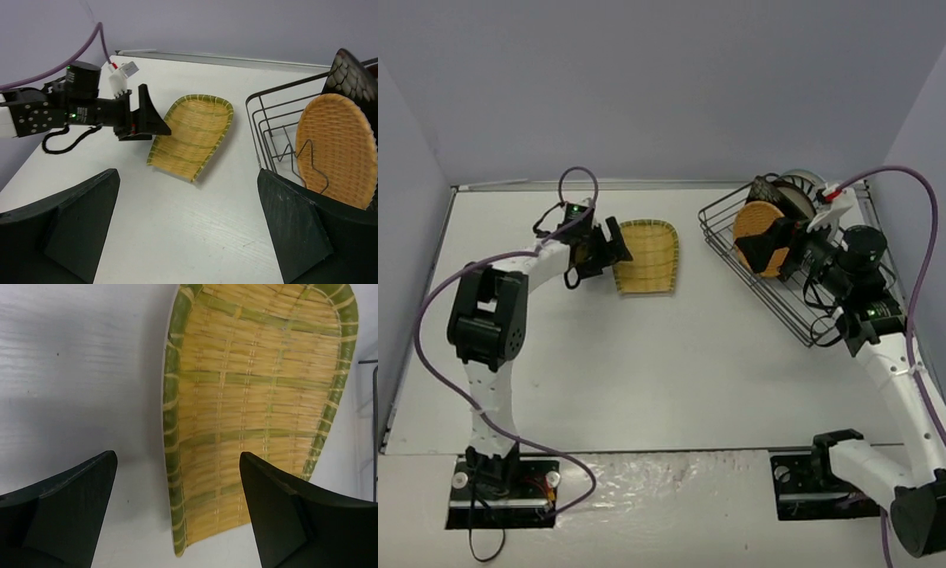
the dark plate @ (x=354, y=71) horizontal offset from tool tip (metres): right: 0.199
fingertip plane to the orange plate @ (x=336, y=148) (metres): 0.114
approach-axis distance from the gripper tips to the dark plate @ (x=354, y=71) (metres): 0.162
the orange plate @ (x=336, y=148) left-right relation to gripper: right
